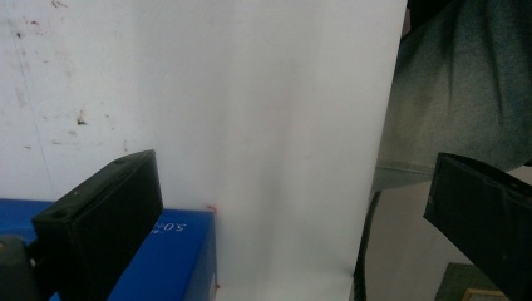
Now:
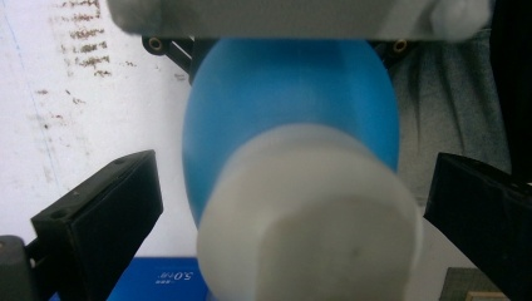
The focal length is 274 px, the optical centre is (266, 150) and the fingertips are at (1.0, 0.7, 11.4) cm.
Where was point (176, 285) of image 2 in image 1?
[165, 236]
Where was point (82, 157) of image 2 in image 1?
[62, 78]
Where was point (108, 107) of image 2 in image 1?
[96, 14]
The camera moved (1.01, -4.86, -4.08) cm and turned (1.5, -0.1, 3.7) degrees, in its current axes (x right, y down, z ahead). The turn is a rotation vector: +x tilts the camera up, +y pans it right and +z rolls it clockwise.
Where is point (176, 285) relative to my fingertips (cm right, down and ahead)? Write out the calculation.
Same point in image 1: (165, 236)
Lens distortion: small
Corrected for the turn = (165, 236) rotated by (-1.5, 0.1, -3.7) degrees = (171, 250)
Shift in y = 250 − 285 = -35 px
Pixels from centre = 250 − 150 = 100 px
Depth = (focal length × move down − pixels from centre × move ahead) ÷ shift = (274 × (-4.86) − 100 × (-4.08)) ÷ (-35) = (-1331.64 − (-408)) ÷ (-35) = -923.64 ÷ (-35) = 26.4 cm
Right of the camera ≈ -8.8 cm
Down from the camera ≈ 13.1 cm
From the fingertips = (right, down, depth) − fingertips = (-8.8, 13.1, 26.4) − (1.0, 0.7, 11.4) = (-9.8, 12.4, 15.0) cm
Between the fingers? no
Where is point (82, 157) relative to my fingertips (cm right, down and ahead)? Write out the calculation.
Same point in image 1: (62, 78)
Lens distortion: small
Corrected for the turn = (62, 78) rotated by (-1.5, 0.1, -3.7) degrees = (60, 99)
Shift in y = 99 − 157 = -58 px
Pixels from centre = 99 − 150 = -51 px
Depth = (focal length × move down − pixels from centre × move ahead) ÷ shift = (274 × (-4.86) − (-51) × (-4.08)) ÷ (-58) = (-1331.64 − 208.08) ÷ (-58) = -1539.72 ÷ (-58) = 26.5 cm
Right of the camera ≈ -18.0 cm
Down from the camera ≈ 0.7 cm
From the fingertips = (right, down, depth) − fingertips = (-18.0, 0.7, 26.5) − (1.0, 0.7, 11.4) = (-19.0, 0.0, 15.1) cm
Between the fingers? no
